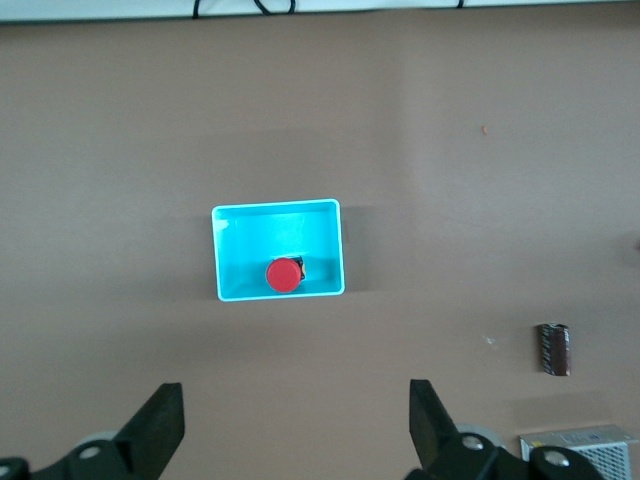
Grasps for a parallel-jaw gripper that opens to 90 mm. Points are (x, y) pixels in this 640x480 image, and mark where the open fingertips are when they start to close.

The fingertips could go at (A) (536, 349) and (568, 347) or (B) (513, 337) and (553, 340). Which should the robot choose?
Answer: A

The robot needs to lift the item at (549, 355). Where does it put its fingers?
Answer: [[535, 348], [570, 347]]

